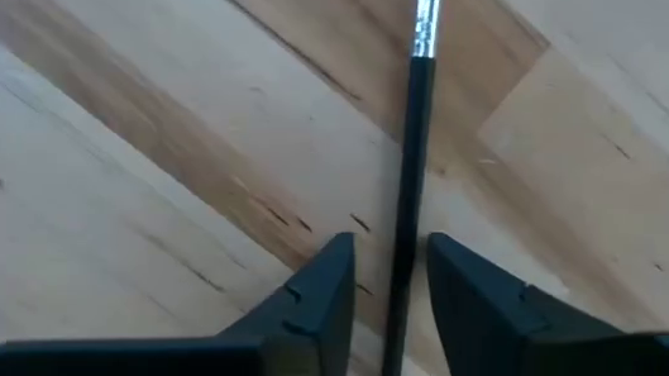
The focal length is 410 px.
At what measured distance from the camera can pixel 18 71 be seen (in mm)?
102

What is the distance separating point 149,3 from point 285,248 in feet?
0.224

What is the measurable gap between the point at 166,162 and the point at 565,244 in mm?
107

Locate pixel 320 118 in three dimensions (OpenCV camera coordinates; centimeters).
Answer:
(-0.3, -1.7, 10.3)

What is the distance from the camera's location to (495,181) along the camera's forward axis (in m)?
0.104

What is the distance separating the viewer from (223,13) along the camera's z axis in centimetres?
9.8

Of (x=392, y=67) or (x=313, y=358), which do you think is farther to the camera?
(x=392, y=67)

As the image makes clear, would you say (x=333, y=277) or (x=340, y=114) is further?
(x=340, y=114)

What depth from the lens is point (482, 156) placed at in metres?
0.103

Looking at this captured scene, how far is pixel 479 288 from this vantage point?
73 mm

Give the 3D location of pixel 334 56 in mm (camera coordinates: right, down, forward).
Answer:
(0, -32, 100)

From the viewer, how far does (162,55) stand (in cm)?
10.1

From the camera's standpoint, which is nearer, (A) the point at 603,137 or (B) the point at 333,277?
(B) the point at 333,277

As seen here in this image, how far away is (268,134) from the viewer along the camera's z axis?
0.104m

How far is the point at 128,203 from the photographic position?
0.108m

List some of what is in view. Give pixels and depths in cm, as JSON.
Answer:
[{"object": "silver ferrule", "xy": [428, 8], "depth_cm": 9.7}]

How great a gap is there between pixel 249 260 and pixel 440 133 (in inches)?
2.34
